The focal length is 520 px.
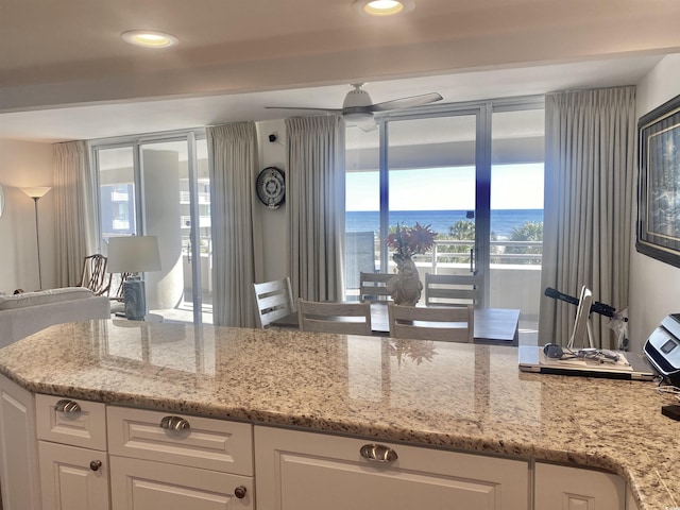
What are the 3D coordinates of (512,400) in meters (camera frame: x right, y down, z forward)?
(0.47, 0.40, 1.42)

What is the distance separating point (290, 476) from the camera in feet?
4.52

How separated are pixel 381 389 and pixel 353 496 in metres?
0.31

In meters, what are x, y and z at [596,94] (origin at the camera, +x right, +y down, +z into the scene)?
(2.02, -1.27, 4.11)

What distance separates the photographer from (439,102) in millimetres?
4719

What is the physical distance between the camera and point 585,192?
4203 millimetres

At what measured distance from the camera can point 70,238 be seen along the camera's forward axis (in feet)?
23.1

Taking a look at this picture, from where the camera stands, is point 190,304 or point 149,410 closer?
point 149,410

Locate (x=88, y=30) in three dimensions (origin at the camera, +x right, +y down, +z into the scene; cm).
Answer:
(-103, -92, 213)

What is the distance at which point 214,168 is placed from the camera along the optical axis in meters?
5.71

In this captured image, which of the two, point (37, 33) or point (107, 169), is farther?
point (107, 169)

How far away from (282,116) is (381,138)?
3.34ft

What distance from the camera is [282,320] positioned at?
3.46 meters

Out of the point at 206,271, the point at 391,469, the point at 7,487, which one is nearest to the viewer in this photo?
the point at 391,469

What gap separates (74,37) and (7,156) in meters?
5.49

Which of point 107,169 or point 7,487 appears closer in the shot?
point 7,487

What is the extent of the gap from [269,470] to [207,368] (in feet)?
1.60

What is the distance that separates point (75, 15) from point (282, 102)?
2689 millimetres

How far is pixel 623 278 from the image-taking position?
415 cm

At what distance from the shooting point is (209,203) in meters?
5.98

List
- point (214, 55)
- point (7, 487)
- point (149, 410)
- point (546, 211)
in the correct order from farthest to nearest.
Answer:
point (546, 211), point (214, 55), point (7, 487), point (149, 410)

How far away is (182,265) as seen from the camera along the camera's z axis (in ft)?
21.2

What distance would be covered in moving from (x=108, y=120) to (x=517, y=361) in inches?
201
